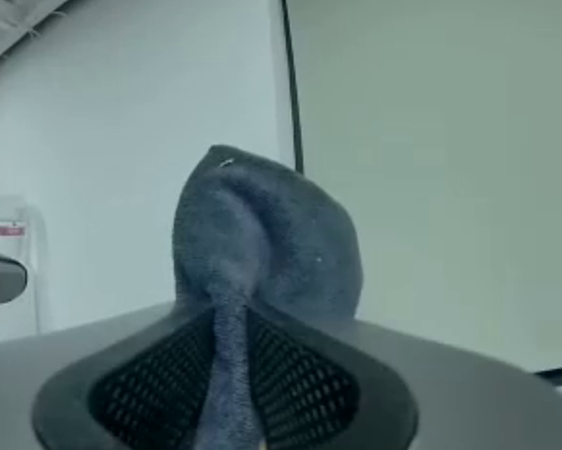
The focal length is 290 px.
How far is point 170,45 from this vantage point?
41.55 inches

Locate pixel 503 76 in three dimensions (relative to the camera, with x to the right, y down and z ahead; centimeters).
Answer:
(81.0, -47.8, 82.2)

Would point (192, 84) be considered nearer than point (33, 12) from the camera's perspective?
Yes

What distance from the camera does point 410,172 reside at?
0.969 metres

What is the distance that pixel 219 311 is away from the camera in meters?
0.109

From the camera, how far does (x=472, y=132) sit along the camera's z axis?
0.887 m

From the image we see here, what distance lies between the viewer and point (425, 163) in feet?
3.115

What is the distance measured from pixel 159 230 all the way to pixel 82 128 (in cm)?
77.8

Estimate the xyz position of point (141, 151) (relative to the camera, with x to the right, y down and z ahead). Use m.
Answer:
(-0.600, -0.303, 1.126)

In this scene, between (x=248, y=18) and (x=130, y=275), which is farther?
(x=130, y=275)

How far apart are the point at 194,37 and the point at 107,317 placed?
135.7cm

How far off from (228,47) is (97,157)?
839mm

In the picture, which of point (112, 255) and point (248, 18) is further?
point (112, 255)

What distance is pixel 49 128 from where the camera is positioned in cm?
135.6

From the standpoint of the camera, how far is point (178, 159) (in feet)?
3.513

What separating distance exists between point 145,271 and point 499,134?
4.706 feet

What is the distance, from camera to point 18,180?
1.489 meters
